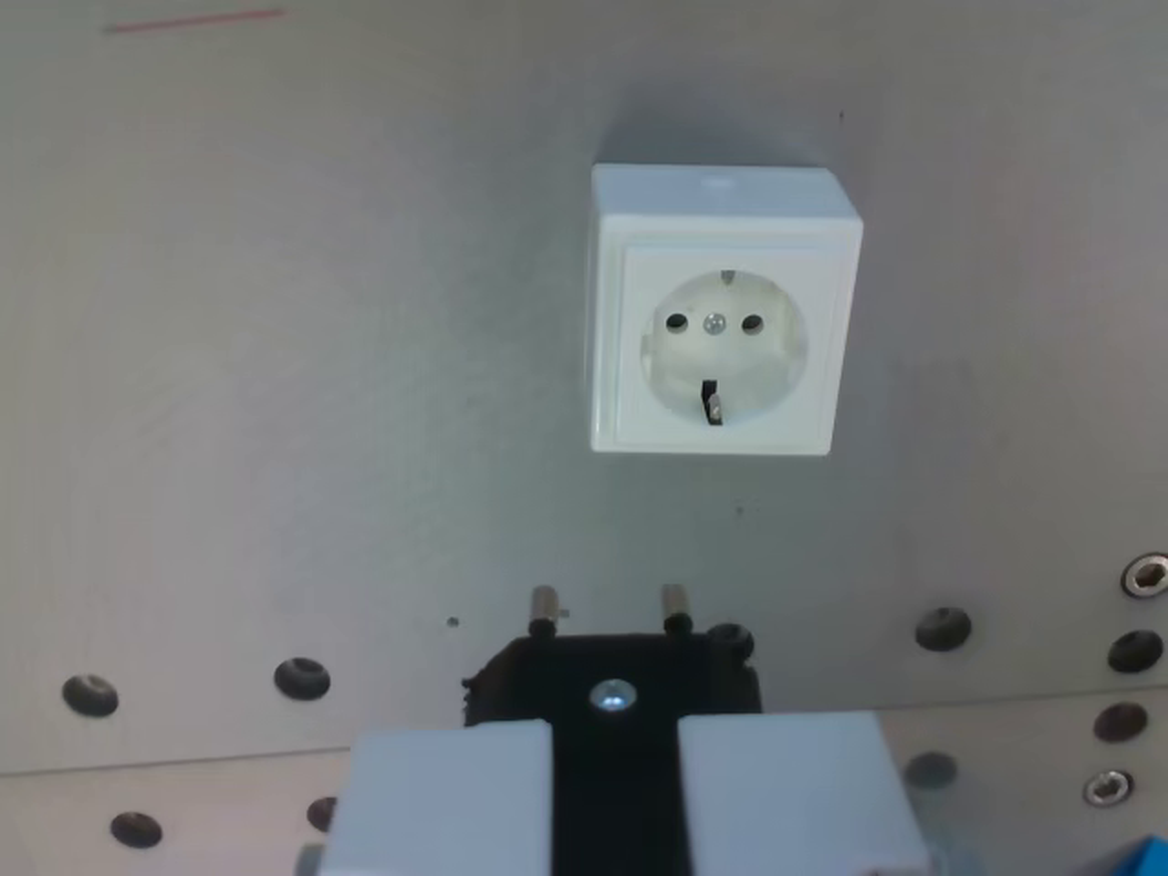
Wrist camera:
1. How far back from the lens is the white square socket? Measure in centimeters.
24.1 centimeters.
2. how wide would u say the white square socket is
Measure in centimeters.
5.8 centimeters.
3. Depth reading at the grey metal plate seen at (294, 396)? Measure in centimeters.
31.5 centimeters.
